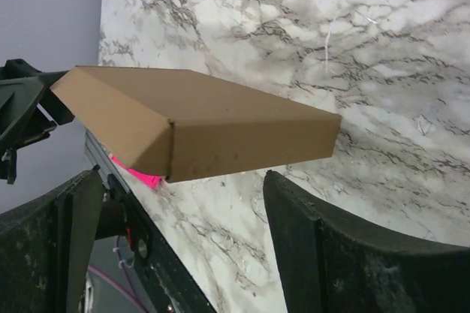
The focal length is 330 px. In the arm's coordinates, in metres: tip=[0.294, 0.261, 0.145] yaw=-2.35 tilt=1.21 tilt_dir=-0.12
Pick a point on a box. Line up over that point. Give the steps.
Box: at (188, 125)
Where the gripper would land: (351, 157)
Offset right in the picture ~ -0.004 m
Offset up in the picture ~ 0.023 m
Picture right, in the arm's axes = (cos(yaw), sin(yaw)) = (cos(-2.35), sin(-2.35)) = (-0.703, -0.711)
Picture up, in the arm's axes = (-sin(yaw), cos(yaw)) = (0.711, -0.703)
Move = offset right * picture right + offset up * picture up = -0.004 * (-0.703, -0.711) + 0.023 * (0.711, -0.703) = (0.019, -0.013) m
Target = tip + move = (0.294, 0.261) + (0.019, -0.013) = (0.313, 0.248) m
Length of the move = sqrt(0.019**2 + (-0.013)**2) = 0.023 m
Lined up before moving (within 0.02 m)? 0.023 >= 0.02, so no
